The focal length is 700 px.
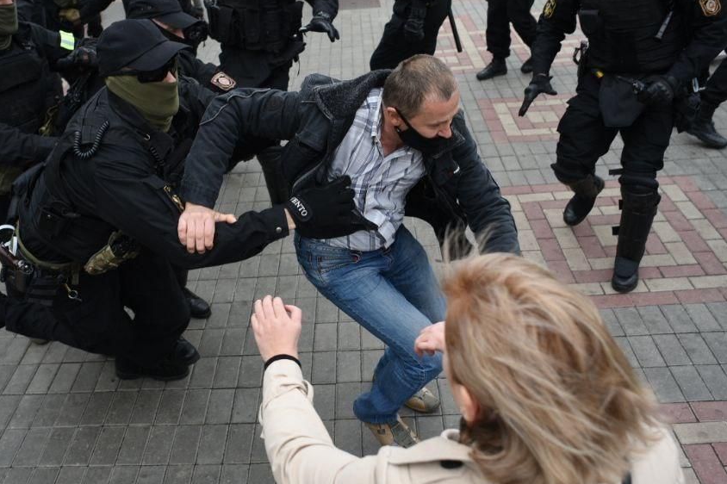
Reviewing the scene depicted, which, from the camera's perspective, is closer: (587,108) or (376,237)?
(376,237)

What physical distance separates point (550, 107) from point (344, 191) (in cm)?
459

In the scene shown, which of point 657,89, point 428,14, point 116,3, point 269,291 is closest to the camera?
point 657,89

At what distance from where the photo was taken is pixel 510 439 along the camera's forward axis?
1311mm

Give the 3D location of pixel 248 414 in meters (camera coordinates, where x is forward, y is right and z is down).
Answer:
(3.60, -0.60, 0.89)

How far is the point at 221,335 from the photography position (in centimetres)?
417

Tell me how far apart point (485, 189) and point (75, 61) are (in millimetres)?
2563

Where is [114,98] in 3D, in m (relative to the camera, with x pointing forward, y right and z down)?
(2.81, -1.04, -0.60)

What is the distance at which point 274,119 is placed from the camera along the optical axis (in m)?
2.94

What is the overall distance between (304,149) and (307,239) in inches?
16.0

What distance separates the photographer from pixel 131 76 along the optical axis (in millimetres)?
2686

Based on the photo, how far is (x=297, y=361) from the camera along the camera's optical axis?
1802 mm

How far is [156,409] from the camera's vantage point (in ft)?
12.0

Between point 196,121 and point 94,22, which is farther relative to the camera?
point 94,22

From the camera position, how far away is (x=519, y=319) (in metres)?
1.32

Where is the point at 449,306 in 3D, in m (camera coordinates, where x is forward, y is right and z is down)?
(1.46, 0.17, 0.13)

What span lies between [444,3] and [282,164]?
4036mm

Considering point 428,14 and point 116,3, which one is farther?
point 116,3

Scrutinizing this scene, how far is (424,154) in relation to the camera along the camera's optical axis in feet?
8.98

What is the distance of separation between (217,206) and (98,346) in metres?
2.18

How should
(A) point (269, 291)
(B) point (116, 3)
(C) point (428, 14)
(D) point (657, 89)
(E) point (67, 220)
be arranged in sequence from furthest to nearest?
1. (B) point (116, 3)
2. (C) point (428, 14)
3. (A) point (269, 291)
4. (D) point (657, 89)
5. (E) point (67, 220)

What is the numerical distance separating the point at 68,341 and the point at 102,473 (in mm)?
660

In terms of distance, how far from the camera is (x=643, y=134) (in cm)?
409
